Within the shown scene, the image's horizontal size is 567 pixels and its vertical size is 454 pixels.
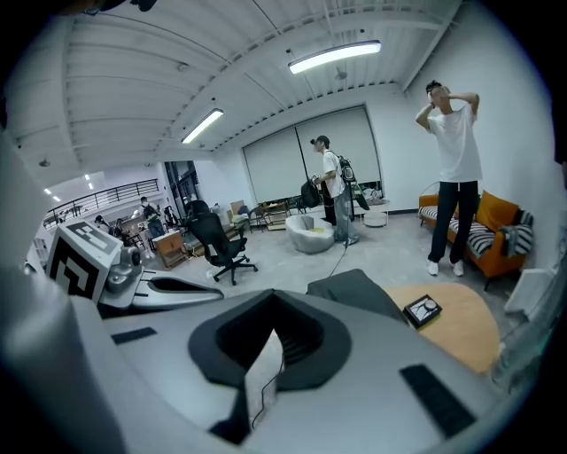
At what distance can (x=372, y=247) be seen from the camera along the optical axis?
159.4 centimetres

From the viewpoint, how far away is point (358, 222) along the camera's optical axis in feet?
8.314

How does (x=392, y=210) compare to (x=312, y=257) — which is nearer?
(x=312, y=257)

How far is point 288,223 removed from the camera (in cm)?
211.3

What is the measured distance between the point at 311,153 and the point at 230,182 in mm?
2541

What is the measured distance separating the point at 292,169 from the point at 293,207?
96.1 centimetres

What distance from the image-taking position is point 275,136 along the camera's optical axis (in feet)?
10.163

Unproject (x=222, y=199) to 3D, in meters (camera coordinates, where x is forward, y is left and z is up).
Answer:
(4.320, 1.916, 0.924)

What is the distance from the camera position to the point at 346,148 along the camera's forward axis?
2.570 metres

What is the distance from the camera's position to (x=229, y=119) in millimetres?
2351

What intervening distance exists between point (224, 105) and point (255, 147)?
63.40 inches

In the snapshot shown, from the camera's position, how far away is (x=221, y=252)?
1.515 m

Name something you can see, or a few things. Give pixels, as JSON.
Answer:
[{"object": "backpack", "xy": [352, 290]}]

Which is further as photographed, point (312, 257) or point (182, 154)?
point (182, 154)

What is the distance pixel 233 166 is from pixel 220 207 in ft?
4.990

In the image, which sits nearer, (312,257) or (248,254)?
(312,257)

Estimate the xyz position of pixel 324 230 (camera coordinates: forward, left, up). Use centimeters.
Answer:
(202.3, -71.0, -7.5)

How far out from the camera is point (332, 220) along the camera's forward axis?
266.7cm
